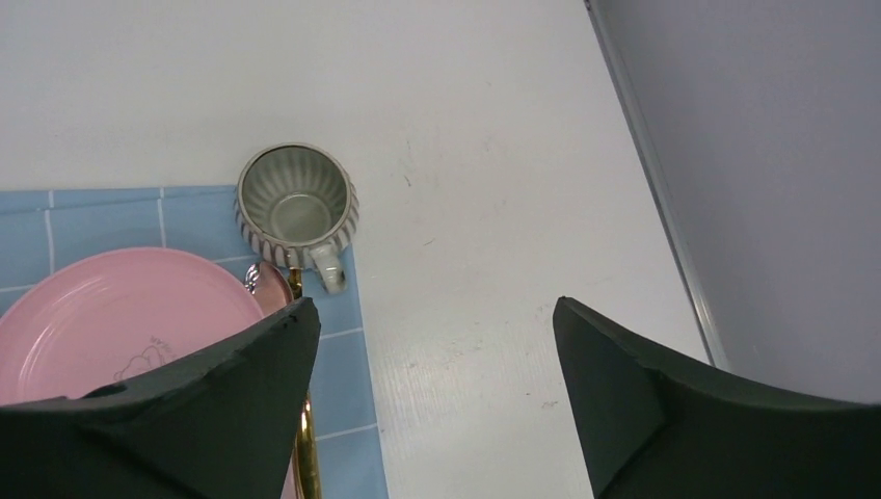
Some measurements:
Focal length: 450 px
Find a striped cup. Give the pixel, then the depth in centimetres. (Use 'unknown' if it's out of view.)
(296, 206), 41.8 cm
